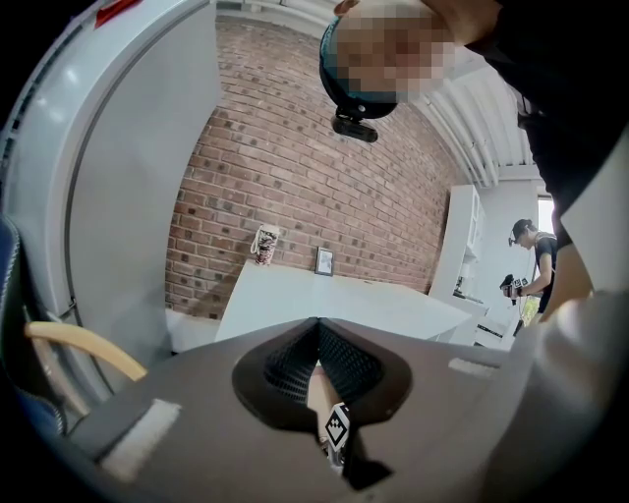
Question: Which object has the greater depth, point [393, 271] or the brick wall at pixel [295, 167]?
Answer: point [393, 271]

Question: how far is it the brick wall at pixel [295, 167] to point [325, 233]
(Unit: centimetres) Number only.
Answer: 38.3

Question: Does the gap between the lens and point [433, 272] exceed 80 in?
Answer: nope

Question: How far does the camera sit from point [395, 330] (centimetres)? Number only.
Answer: 36.2

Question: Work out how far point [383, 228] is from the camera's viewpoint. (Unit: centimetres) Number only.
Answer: 97.3

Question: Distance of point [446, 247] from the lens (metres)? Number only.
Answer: 1.208

